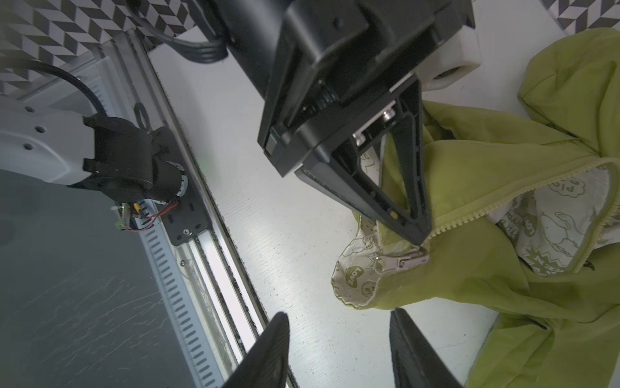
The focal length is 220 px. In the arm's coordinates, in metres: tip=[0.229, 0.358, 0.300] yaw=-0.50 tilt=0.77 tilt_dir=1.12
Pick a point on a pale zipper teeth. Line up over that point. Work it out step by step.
Pale zipper teeth: pixel (487, 209)
Where the gripper would land: (330, 283)
Gap right in the picture ≈ 0.105 m
Gap up in the picture ≈ 0.055 m
Picture right, in the arm's axes = (cos(yaw), sin(yaw)) = (cos(-0.50), sin(-0.50)) = (0.878, -0.479)
Picture up, in the arm's axes = (-sin(yaw), cos(yaw)) = (0.479, 0.878)
Move = gap right × picture right + gap up × picture up = 0.105 × (0.878, -0.479) + 0.055 × (0.479, 0.878) = (0.119, -0.002) m
Target = tip + move = (0.229, 0.358) + (0.119, -0.002) = (0.348, 0.356) m
Distance to move = √(0.119² + (-0.002)²) = 0.119 m
Lined up to begin with (within 0.02 m)? 0.119 ≥ 0.02, so no
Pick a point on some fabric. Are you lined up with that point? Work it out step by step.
Fabric: pixel (530, 346)
Where the gripper would land: (330, 283)
Gap right in the picture ≈ 0.277 m
Gap up in the picture ≈ -0.077 m
Picture right, in the arm's axes = (cos(yaw), sin(yaw)) = (cos(-0.50), sin(-0.50)) = (0.878, -0.479)
Picture up, in the arm's axes = (-sin(yaw), cos(yaw)) = (0.479, 0.878)
Move = gap right × picture right + gap up × picture up = 0.277 × (0.878, -0.479) + (-0.077) × (0.479, 0.878) = (0.206, -0.200) m
Target = tip + move = (0.229, 0.358) + (0.206, -0.200) = (0.435, 0.158) m
Distance to move = √(0.206² + (-0.200)²) = 0.287 m
Lined up (within 0.02 m)? 0.287 ≥ 0.02, so no
